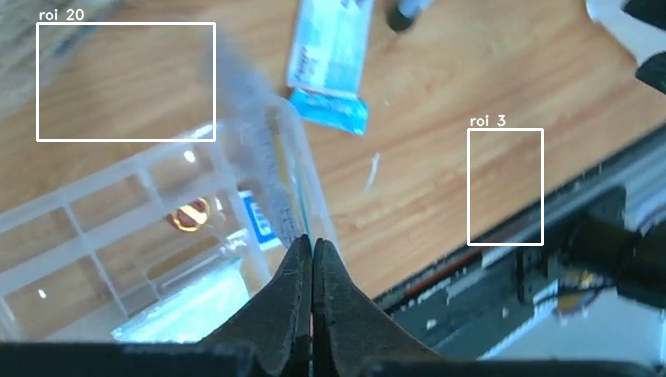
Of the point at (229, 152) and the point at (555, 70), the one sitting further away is the point at (555, 70).
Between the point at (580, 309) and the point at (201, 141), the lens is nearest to the point at (201, 141).
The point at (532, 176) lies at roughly 20.8 in from the camera.
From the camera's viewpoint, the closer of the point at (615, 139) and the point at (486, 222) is the point at (486, 222).
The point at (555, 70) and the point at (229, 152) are 13.9 in apart.
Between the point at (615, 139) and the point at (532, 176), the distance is 6.2 in.
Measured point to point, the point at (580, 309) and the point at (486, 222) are 9.6 in apart.
